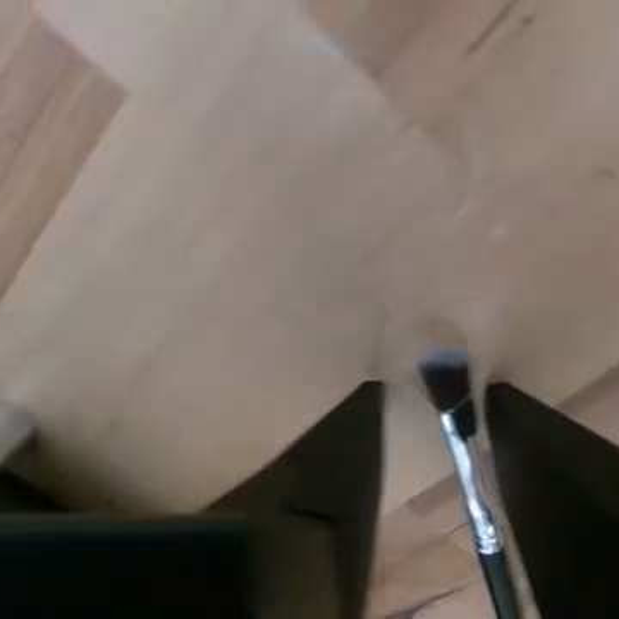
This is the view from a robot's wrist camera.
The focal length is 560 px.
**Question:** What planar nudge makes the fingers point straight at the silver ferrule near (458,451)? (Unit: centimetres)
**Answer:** right by 0.3 centimetres / down by 0.8 centimetres

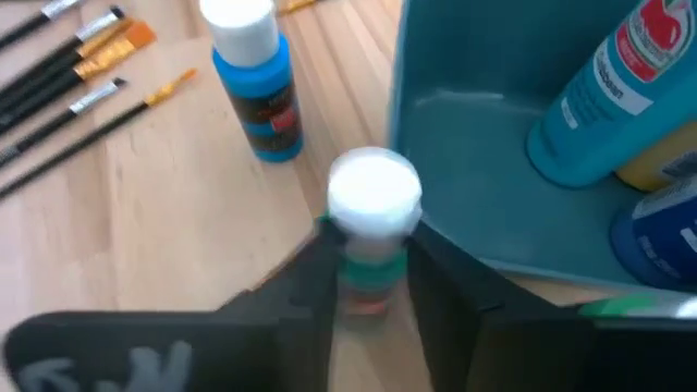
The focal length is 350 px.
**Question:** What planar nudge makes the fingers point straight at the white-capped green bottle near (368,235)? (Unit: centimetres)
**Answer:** left by 0.4 centimetres / up by 1.2 centimetres

